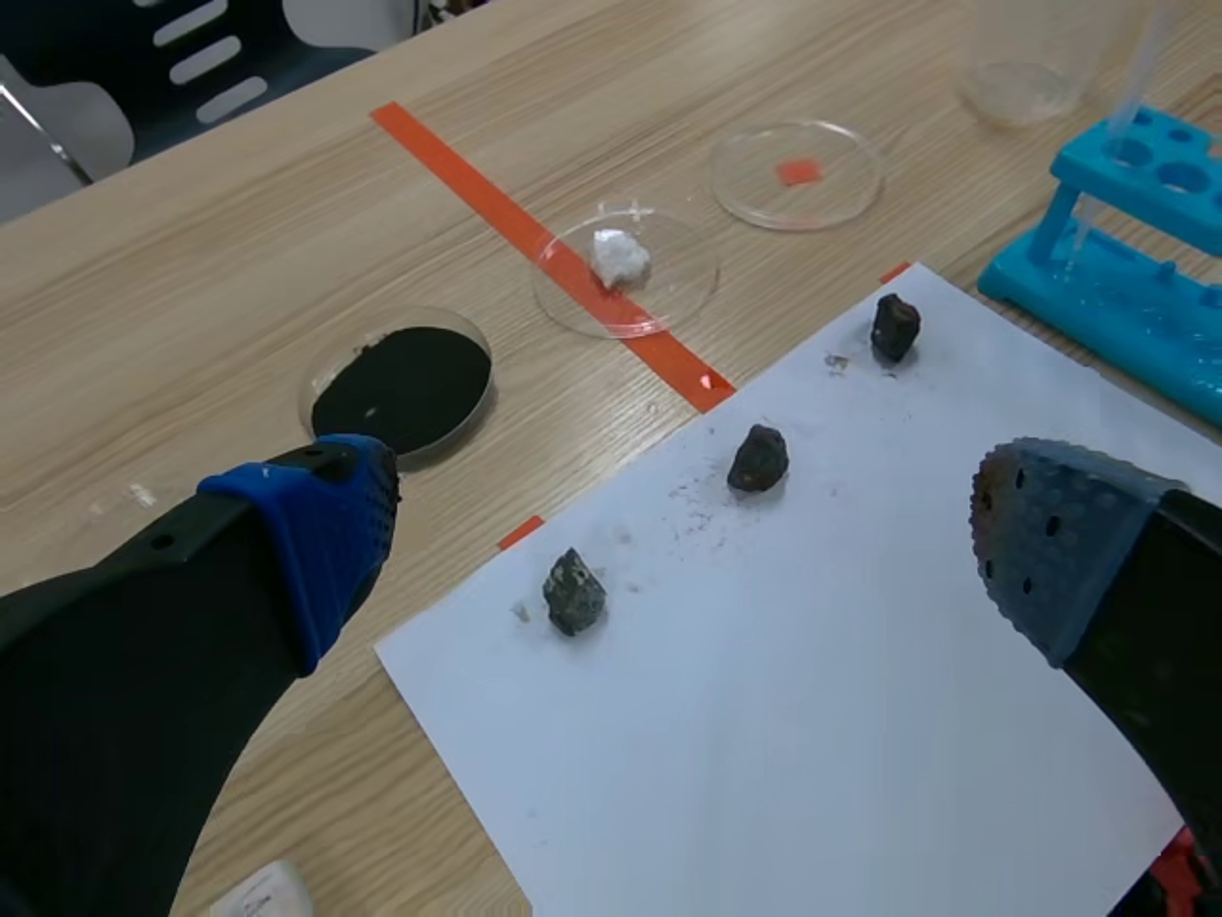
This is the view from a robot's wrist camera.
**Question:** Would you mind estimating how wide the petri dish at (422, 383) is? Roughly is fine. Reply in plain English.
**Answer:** 3 inches or so.

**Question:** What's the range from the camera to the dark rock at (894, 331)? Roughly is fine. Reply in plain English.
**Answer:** I'd estimate 12 inches.

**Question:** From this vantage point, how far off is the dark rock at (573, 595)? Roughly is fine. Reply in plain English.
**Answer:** Estimated at 10 inches.

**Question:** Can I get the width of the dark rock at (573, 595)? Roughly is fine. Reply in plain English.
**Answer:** My estimate is 1 inch.

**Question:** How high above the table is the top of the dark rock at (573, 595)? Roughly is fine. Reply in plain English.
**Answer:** It reaches 1 inch.

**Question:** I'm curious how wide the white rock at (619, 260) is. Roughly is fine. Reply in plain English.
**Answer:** I'd estimate 1 inch.

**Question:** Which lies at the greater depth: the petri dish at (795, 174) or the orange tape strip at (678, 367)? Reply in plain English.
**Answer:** The petri dish is the farther one.

